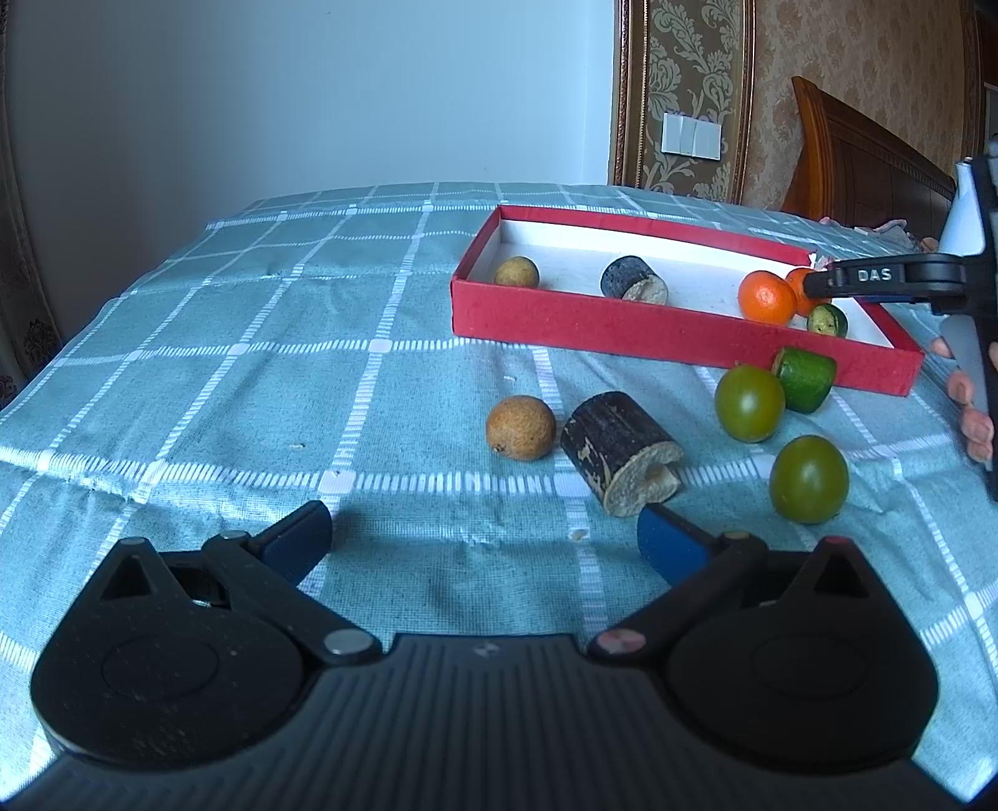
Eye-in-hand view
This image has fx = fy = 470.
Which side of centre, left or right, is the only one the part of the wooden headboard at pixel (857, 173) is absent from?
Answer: left
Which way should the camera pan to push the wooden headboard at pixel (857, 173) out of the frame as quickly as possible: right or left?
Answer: left
